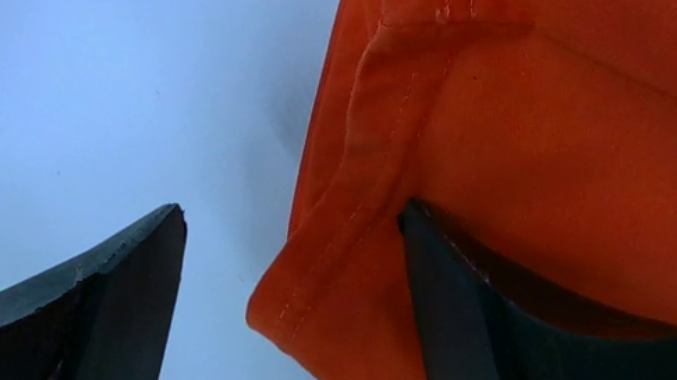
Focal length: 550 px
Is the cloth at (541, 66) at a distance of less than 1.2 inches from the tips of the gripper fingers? No
